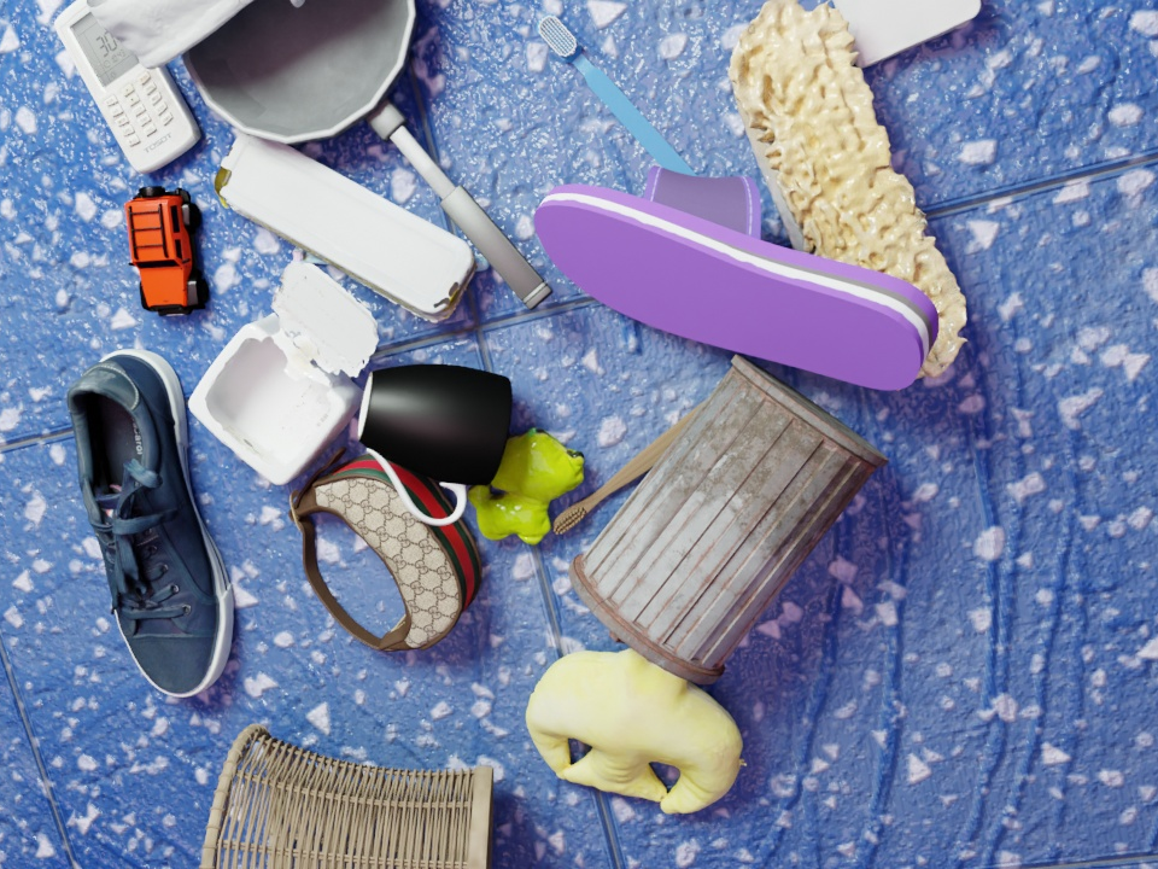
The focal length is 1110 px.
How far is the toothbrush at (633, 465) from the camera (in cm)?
83.3
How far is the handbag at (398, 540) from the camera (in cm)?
87.4
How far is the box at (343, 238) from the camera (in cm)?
82.4
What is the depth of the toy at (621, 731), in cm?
85.0
